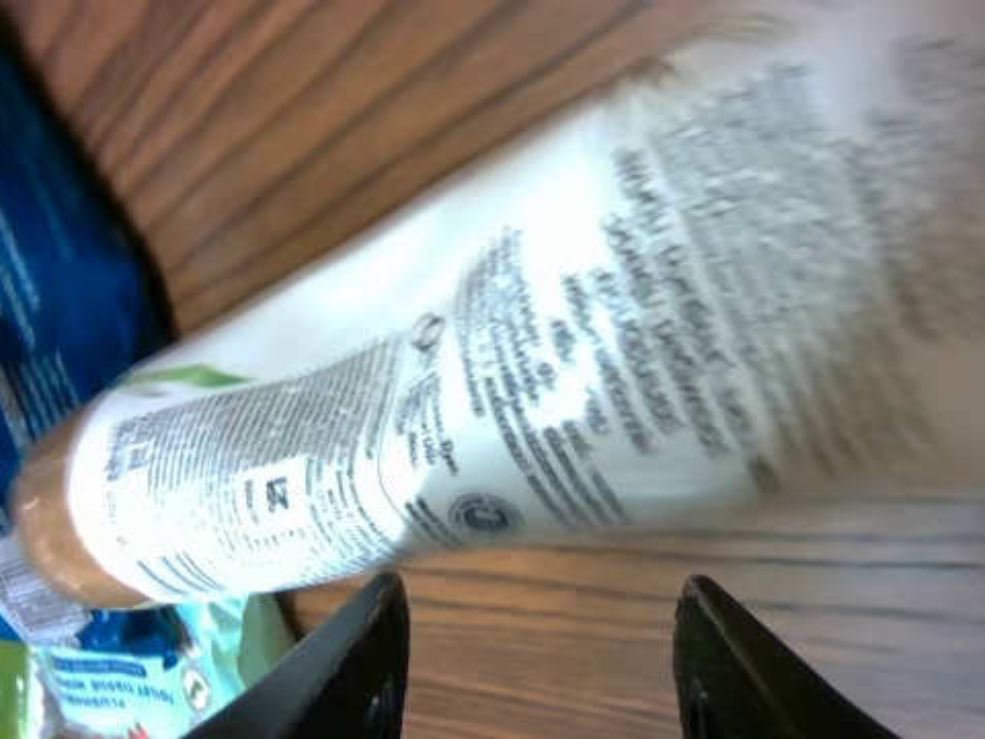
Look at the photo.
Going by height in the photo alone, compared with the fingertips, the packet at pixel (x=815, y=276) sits higher.
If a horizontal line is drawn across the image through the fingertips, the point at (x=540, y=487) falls above it.
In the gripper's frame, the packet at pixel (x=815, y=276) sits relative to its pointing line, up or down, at 0.051 metres up.
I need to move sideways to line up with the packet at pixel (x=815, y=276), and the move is 0.029 metres to the right.
